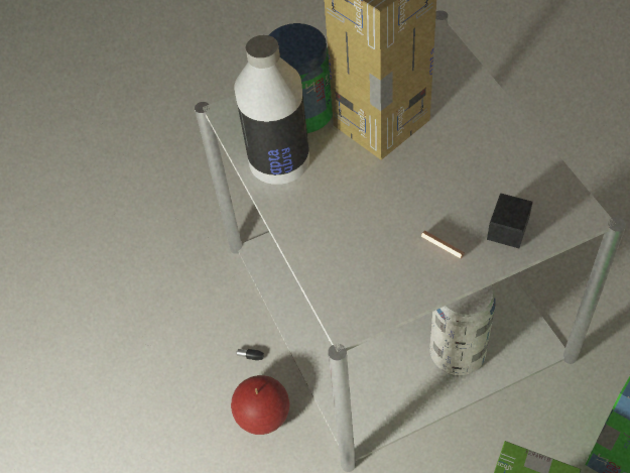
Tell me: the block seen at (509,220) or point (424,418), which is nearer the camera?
The block seen at (509,220).

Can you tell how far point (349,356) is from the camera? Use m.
1.129 m.

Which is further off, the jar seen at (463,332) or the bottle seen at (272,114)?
The jar.

